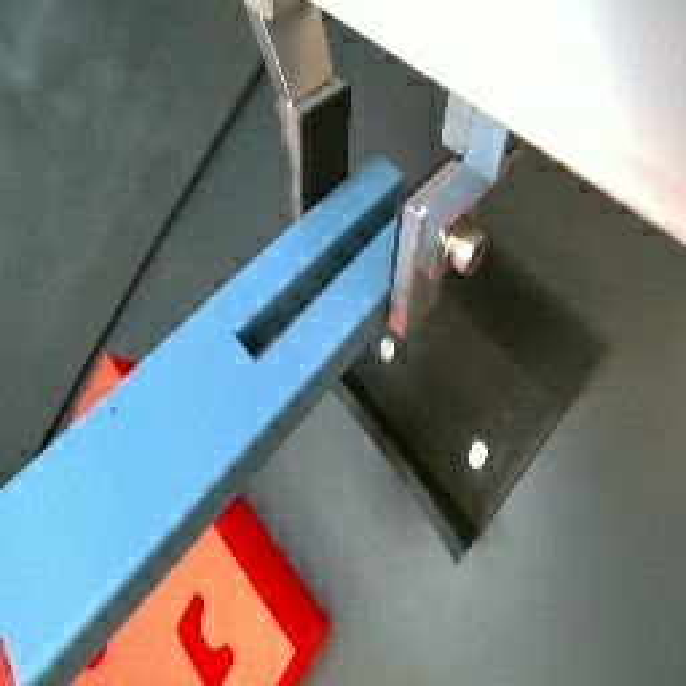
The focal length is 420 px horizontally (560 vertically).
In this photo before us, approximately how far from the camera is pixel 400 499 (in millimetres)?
272

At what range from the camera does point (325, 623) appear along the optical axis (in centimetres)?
27.4

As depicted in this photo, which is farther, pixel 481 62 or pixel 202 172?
pixel 202 172

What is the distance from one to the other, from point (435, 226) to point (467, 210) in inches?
0.40

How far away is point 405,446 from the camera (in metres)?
0.253

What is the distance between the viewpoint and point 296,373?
130mm

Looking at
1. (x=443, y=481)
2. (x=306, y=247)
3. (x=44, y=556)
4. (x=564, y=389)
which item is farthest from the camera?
(x=443, y=481)

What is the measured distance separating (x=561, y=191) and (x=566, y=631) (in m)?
0.192

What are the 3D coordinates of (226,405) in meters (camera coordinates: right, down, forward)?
(-0.032, 0.013, 0.124)

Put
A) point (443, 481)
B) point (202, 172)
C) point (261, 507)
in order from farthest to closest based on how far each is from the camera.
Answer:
point (202, 172), point (261, 507), point (443, 481)

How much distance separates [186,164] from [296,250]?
28.1cm

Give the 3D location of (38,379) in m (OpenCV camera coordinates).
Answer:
(-0.286, 0.024, 0.401)

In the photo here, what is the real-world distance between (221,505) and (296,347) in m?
0.042

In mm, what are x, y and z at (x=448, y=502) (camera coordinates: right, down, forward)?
(63, 65, 231)

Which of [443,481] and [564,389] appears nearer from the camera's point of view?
[564,389]

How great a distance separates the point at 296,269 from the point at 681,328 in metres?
0.217

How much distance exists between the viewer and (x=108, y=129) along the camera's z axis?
0.359 meters

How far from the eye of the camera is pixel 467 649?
243mm

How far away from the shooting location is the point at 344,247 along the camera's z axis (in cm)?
15.7

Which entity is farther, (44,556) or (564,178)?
(564,178)

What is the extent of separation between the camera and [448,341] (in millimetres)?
268

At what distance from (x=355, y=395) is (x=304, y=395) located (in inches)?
4.33

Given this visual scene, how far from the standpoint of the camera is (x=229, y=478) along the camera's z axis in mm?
118
